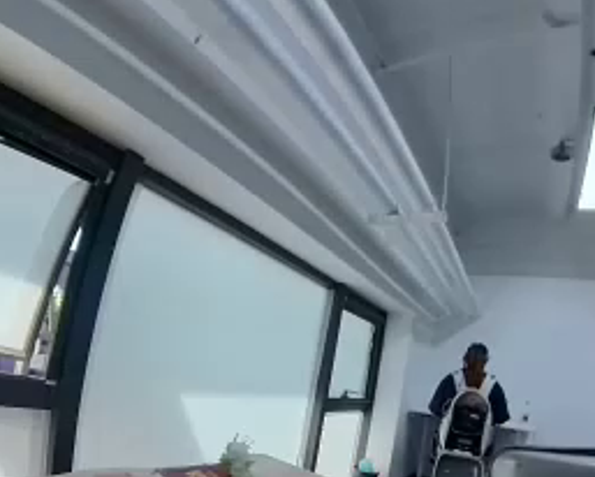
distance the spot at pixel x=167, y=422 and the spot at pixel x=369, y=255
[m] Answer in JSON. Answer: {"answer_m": 1.59}
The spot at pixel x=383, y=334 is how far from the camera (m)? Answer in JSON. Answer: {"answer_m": 3.11}
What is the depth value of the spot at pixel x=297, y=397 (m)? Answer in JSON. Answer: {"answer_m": 2.15}
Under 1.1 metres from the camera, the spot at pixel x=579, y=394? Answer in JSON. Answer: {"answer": false}
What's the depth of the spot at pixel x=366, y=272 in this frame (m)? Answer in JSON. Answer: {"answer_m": 2.29}
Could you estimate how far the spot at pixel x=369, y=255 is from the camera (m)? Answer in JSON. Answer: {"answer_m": 2.32}
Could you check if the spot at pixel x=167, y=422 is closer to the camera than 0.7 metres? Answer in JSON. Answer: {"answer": false}
